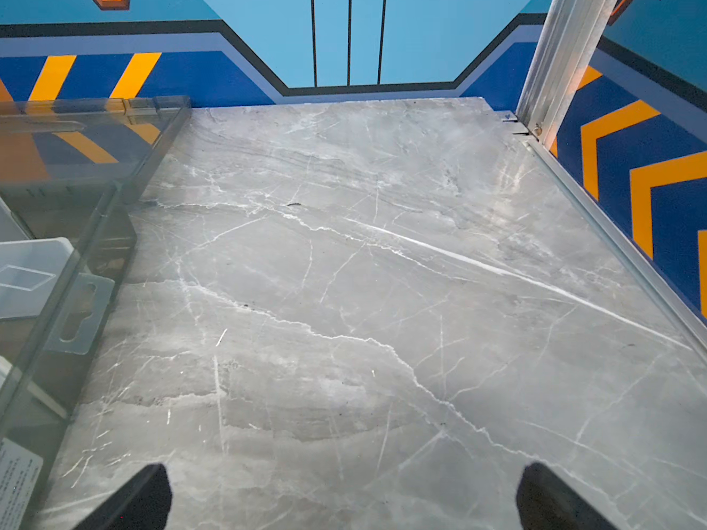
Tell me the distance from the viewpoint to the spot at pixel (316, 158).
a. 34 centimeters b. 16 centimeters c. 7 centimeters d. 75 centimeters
a.
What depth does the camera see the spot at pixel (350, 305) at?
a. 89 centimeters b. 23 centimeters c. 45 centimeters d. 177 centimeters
b.
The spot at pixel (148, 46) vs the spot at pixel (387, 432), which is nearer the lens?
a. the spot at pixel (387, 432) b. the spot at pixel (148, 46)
a.
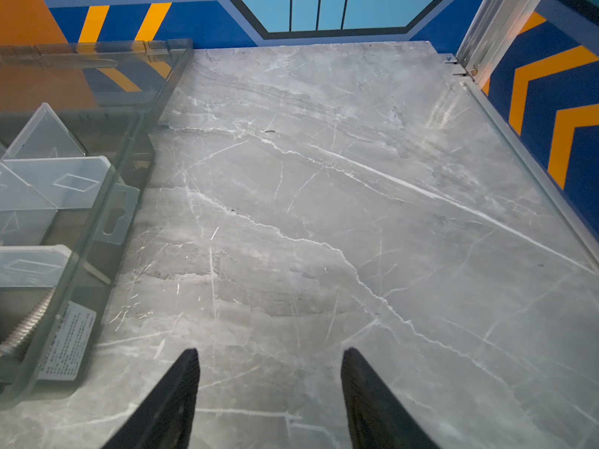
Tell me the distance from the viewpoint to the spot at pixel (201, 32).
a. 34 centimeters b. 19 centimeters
a.
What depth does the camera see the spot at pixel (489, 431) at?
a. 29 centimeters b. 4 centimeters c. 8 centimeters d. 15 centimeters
d.
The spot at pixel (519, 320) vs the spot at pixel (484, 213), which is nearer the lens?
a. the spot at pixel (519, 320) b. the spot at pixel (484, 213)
a.
